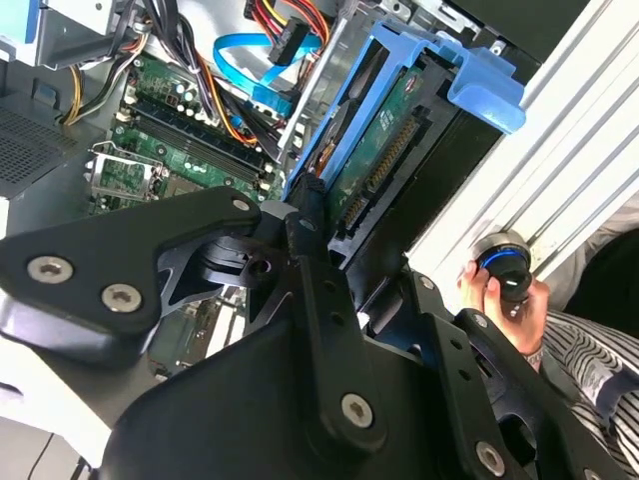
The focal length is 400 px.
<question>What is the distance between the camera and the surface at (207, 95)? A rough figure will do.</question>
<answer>0.33 m</answer>
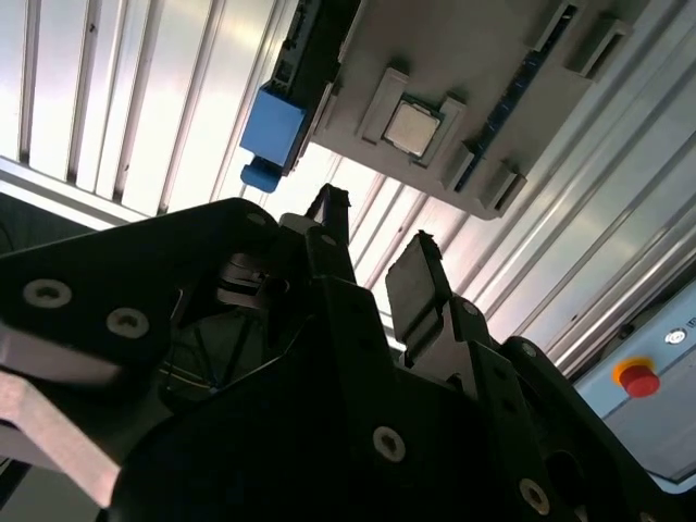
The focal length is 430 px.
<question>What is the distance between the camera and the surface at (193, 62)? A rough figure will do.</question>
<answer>0.32 m</answer>
